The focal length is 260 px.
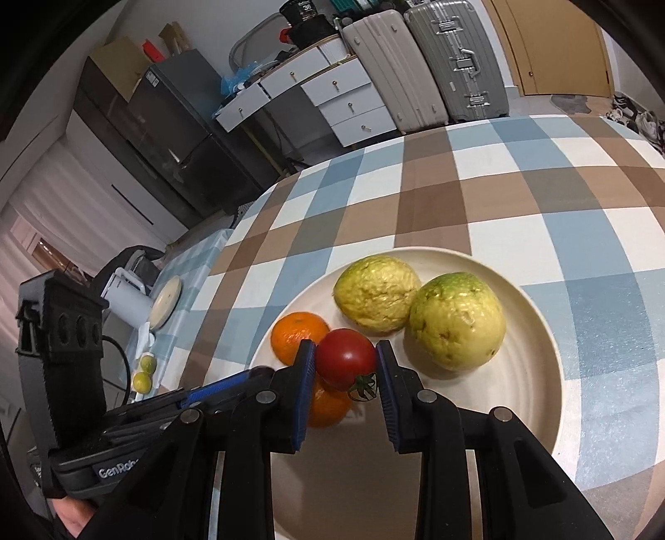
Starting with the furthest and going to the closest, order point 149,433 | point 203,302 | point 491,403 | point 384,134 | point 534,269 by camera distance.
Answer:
point 384,134 → point 203,302 → point 534,269 → point 491,403 → point 149,433

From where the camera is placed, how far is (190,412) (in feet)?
0.208

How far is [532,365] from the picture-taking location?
100 millimetres

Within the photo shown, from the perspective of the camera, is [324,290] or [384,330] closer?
[384,330]

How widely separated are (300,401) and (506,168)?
26.5cm

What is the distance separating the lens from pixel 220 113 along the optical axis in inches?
47.02

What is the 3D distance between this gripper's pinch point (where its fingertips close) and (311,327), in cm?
4.1

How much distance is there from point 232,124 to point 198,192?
889mm

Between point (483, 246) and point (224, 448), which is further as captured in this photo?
point (483, 246)

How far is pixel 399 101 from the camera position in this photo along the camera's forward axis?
3.424ft

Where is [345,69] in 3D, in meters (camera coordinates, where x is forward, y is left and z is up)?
(0.933, -0.005, 1.102)

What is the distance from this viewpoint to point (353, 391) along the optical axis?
11.0cm

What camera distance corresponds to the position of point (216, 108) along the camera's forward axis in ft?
4.303

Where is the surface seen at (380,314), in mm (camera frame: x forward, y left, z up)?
(139, -20, -15)

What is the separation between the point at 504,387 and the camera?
0.109 m

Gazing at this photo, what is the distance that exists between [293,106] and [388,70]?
3.071 feet

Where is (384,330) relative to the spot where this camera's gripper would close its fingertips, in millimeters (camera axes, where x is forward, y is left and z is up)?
(19, -23, 11)

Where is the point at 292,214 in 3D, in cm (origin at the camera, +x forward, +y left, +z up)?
(34.7, 7.3, 10.4)

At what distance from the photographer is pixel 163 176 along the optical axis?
176.6cm

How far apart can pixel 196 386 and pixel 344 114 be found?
1.440m

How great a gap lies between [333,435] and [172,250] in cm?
334.8

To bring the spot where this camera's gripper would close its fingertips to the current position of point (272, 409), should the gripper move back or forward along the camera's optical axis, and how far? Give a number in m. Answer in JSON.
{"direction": "back", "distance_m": 0.059}

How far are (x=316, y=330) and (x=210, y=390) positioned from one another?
0.271 ft

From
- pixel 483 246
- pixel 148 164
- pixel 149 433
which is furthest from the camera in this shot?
pixel 148 164

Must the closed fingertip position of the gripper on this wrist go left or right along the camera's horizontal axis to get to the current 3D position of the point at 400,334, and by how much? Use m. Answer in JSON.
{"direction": "right", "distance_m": 0.036}

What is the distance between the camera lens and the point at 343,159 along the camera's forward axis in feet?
1.239

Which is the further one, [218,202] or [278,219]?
[218,202]
